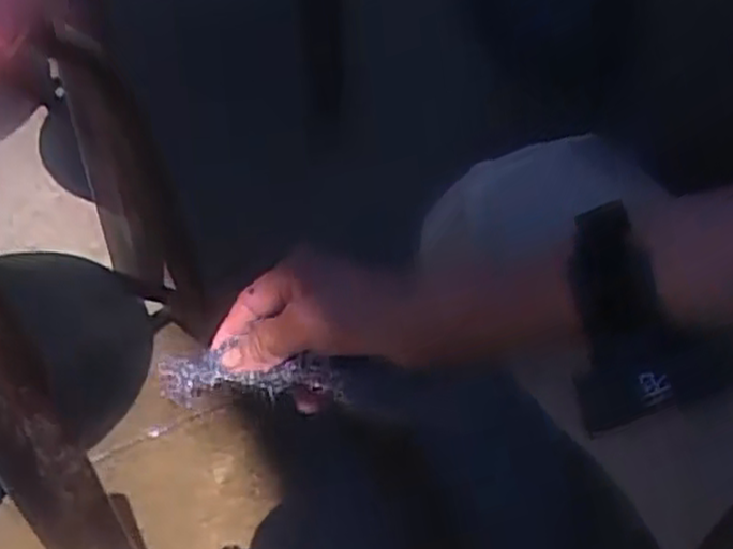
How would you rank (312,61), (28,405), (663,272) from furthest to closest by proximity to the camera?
1. (312,61)
2. (28,405)
3. (663,272)

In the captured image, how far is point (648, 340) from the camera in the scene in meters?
0.393

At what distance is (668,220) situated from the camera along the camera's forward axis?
38.9 cm

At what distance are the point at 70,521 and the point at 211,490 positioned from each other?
0.847 feet

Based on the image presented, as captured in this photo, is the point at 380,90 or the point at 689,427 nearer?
the point at 689,427

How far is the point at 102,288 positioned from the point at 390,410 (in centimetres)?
62.6

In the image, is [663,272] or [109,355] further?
[109,355]

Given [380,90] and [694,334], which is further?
[380,90]

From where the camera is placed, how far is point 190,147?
31.33 inches

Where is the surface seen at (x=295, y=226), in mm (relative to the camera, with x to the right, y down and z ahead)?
(-85, -57, 1015)

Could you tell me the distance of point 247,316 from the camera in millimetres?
452

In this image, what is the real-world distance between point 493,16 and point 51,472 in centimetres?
62.6

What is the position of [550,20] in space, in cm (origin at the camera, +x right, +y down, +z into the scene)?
(22.3, -30.8, 103.8)

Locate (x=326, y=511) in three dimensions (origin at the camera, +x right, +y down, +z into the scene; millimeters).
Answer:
(-37, 218, 781)

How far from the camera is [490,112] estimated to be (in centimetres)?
99.0

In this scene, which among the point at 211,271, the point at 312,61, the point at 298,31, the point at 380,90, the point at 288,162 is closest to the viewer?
the point at 298,31

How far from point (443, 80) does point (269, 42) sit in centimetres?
30.3

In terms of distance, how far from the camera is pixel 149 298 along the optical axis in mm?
1025

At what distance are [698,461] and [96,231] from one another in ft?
2.844

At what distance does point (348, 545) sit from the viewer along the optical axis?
0.778m

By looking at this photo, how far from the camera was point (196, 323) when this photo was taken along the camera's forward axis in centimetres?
107.8

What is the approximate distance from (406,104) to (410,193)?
22.1cm

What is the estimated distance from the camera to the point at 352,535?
779 mm
